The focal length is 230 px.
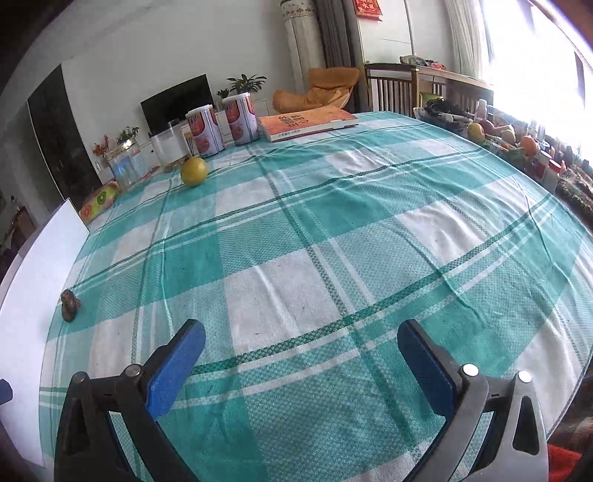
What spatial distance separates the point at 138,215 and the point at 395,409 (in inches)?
17.21

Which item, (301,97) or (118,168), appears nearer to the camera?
(118,168)

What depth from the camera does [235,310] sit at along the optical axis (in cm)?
16.4

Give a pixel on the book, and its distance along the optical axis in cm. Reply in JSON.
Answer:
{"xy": [308, 122], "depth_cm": 43.7}

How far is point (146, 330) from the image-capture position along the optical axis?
6.24 inches

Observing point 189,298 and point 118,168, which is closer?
point 189,298

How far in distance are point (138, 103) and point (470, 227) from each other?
3208 mm

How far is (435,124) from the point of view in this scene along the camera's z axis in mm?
565

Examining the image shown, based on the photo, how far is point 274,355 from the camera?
0.135m

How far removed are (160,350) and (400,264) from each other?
0.558ft

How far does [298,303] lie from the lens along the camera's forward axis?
161 mm

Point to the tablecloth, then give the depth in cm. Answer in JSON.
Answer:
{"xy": [334, 230], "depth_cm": 21.1}

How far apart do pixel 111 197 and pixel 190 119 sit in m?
0.272

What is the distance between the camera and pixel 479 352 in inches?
4.14

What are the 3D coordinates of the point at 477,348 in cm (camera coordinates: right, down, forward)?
(11.7, 6.1, 10.7)

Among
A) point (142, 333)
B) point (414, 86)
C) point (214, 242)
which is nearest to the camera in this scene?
point (142, 333)

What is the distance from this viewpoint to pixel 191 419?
0.345 ft

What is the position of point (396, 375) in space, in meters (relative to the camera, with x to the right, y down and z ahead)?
(0.056, 0.071, 0.112)

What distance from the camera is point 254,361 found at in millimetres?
133
